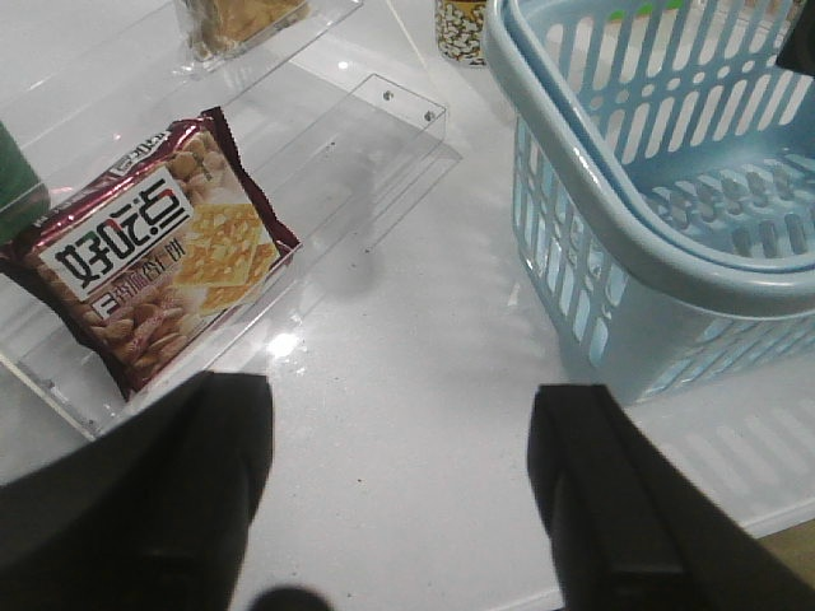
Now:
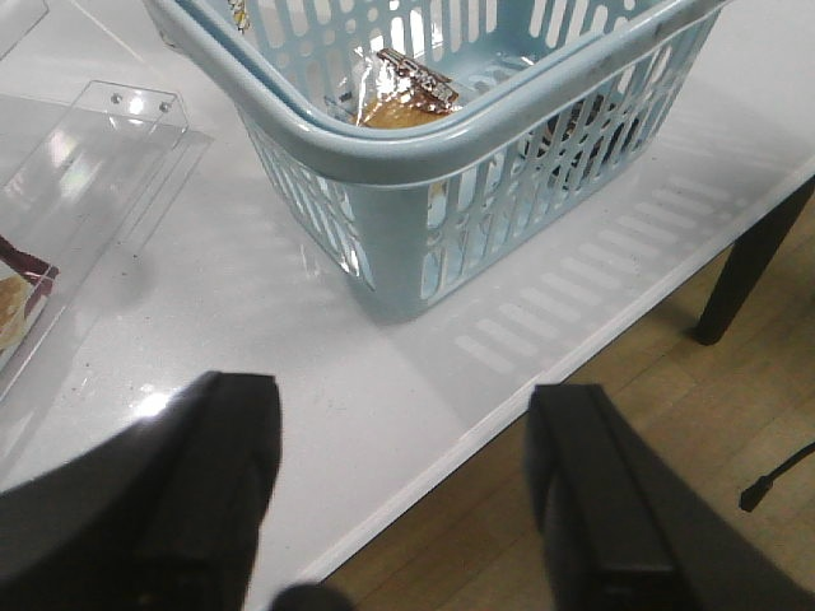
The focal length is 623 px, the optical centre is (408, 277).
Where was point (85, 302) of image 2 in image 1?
[315, 281]
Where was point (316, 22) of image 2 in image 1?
[617, 79]
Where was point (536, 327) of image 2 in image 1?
[755, 466]
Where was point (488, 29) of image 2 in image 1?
[781, 122]
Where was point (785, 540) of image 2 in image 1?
out of view
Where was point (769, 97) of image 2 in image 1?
out of view
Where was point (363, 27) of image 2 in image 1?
[659, 94]
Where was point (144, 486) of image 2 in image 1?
on the gripper
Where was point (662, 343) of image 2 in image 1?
out of view
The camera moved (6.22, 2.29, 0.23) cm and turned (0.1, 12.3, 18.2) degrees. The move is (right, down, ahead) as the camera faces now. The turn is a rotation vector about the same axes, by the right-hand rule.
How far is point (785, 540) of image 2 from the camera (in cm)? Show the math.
Same point in image 1: out of view, so can't triangulate
Estimated depth ≈ 107.0 cm
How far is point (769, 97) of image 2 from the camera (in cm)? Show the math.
Same point in image 1: out of view, so can't triangulate
Estimated depth ≈ 50.7 cm
